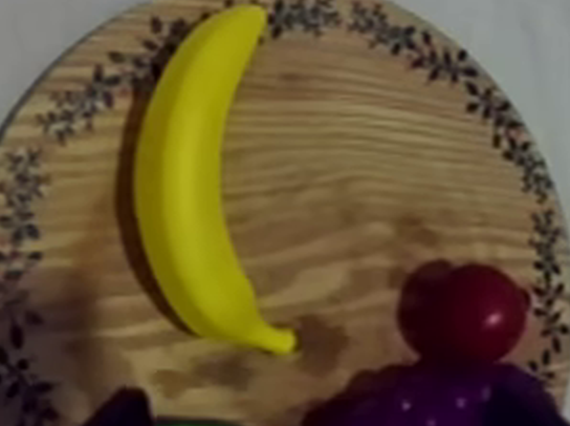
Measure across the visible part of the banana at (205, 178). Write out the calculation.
Real size ≈ 13.2 cm
Endpoints: (192, 31), (221, 339)
Size in pixels = √((221 − 192)² + (339 − 31)²) = 309 px
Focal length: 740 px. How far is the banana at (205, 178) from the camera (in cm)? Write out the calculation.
Distance from the camera = focal length × real size ÷ size in pixels = 740 × 13.2 ÷ 309 = 31.6 cm
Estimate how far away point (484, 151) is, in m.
0.399
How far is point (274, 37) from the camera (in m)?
0.344
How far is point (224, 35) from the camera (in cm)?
30.0
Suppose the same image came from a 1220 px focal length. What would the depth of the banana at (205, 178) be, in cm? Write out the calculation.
Distance from the camera = focal length × real size ÷ size in pixels = 1220 × 13.2 ÷ 309 = 52.1 cm
